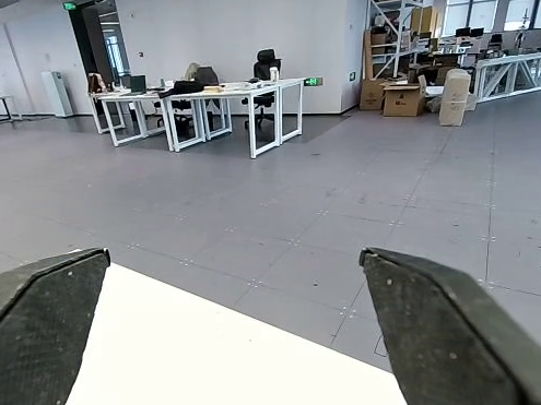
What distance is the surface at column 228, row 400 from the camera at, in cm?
34.1
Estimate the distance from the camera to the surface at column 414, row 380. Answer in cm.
7.3
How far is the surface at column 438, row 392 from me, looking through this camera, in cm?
6.5
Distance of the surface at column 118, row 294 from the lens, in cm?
51.8
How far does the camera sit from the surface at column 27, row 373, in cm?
5.7
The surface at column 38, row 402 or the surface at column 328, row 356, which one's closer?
surface at column 38, row 402
